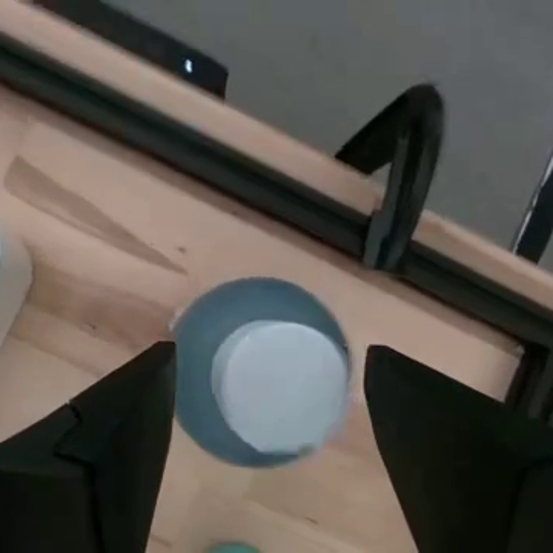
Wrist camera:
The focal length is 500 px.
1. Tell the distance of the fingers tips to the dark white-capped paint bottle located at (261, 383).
roughly 0.8 cm
